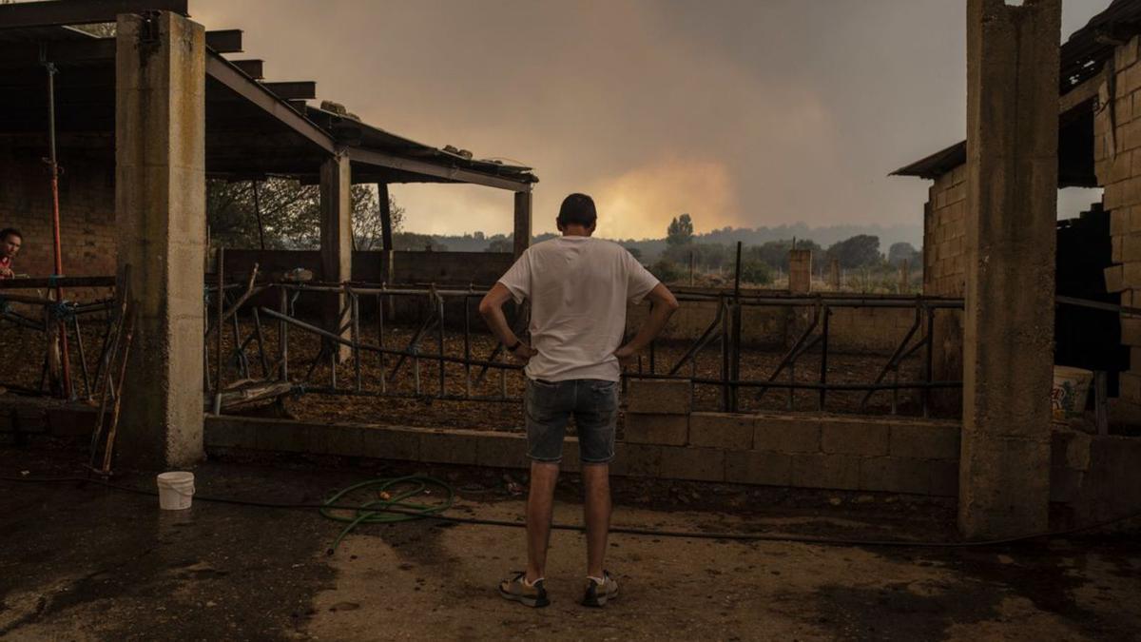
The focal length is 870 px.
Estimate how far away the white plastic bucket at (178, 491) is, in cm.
544.9
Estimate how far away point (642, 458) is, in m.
5.96
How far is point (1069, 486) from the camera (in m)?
5.31
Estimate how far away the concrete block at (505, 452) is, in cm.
609.8
